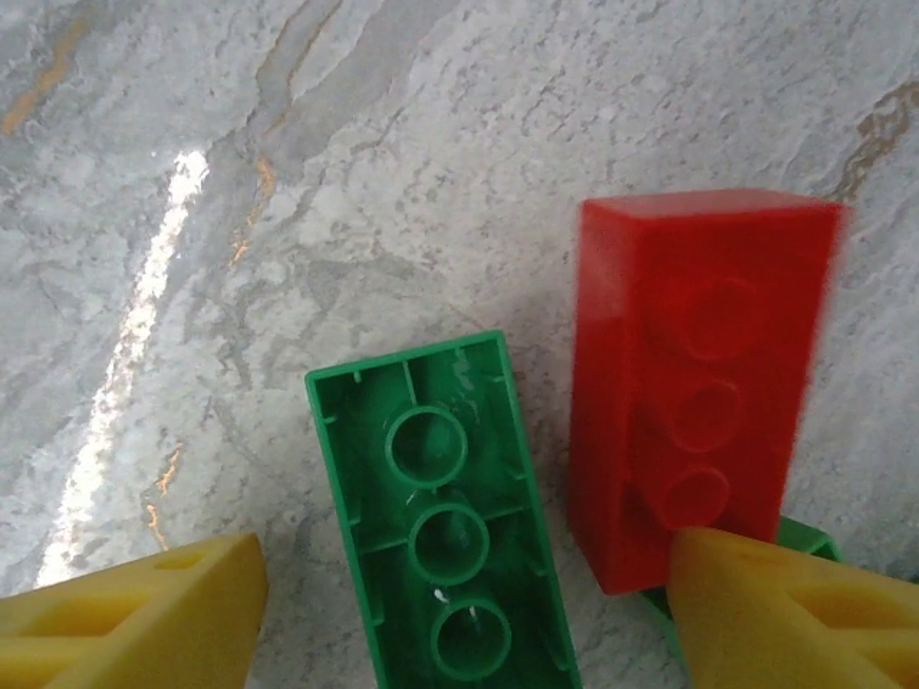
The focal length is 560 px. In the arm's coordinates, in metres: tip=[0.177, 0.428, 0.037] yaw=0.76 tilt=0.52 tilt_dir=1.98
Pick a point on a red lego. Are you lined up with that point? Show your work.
Red lego: at (700, 283)
Going straight down, the gripper lands at: (467, 557)
Gap right in the picture ≈ 0.033 m
Gap up in the picture ≈ 0.043 m
Picture right, in the arm's axes = (cos(yaw), sin(yaw)) = (cos(0.76), sin(0.76)) = (0.725, 0.689)
Picture up, in the arm's axes = (-sin(yaw), cos(yaw)) = (-0.689, 0.725)
Move = gap right × picture right + gap up × picture up = 0.033 × (0.725, 0.689) + 0.043 × (-0.689, 0.725) = (-0.006, 0.054) m
Goal = tip + move = (0.177, 0.428) + (-0.006, 0.054) = (0.171, 0.482) m
Length of the move = √((-0.006)² + 0.054²) = 0.054 m
Lined up (within 0.02 m)? 0.054 ≥ 0.02, so no
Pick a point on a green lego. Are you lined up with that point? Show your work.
Green lego: at (422, 438)
Going straight down, the gripper lands at: (467, 557)
Gap right in the picture ≈ -0.006 m
Gap up in the picture ≈ 0.020 m
Picture right, in the arm's axes = (cos(yaw), sin(yaw)) = (cos(0.76), sin(0.76)) = (0.725, 0.689)
Picture up, in the arm's axes = (-sin(yaw), cos(yaw)) = (-0.689, 0.725)
Move = gap right × picture right + gap up × picture up = -0.006 × (0.725, 0.689) + 0.020 × (-0.689, 0.725) = (-0.018, 0.010) m
Goal = tip + move = (0.177, 0.428) + (-0.018, 0.010) = (0.159, 0.438) m
Length of the move = √((-0.018)² + 0.010²) = 0.021 m
Lined up (within 0.02 m)? 0.021 ≥ 0.02, so no
